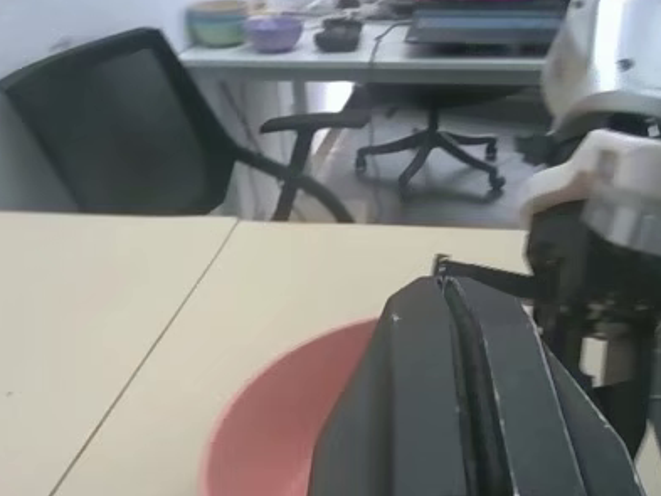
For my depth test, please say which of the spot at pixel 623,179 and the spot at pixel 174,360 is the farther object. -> The spot at pixel 174,360.
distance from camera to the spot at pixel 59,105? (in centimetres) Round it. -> 99 cm.
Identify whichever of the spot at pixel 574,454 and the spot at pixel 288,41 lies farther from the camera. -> The spot at pixel 288,41.
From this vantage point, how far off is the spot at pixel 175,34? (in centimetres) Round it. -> 136 cm.
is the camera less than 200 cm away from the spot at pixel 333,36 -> Yep.
